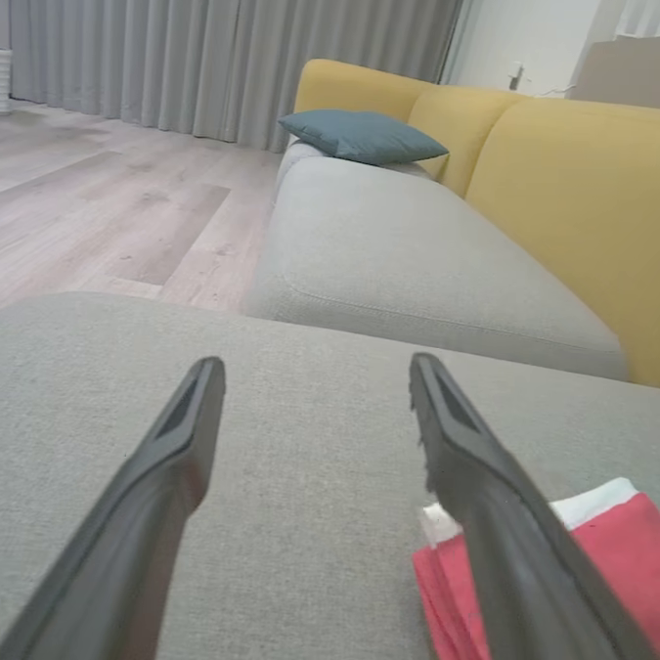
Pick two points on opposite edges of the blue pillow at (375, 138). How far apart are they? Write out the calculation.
True size ≈ 63.9 cm
Endpoints: (281, 118), (445, 154)
Size in pixels = √((445 - 281)² + (154 - 118)²) = 168 px
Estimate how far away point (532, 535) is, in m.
0.063
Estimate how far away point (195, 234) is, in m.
1.681
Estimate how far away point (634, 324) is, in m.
0.747
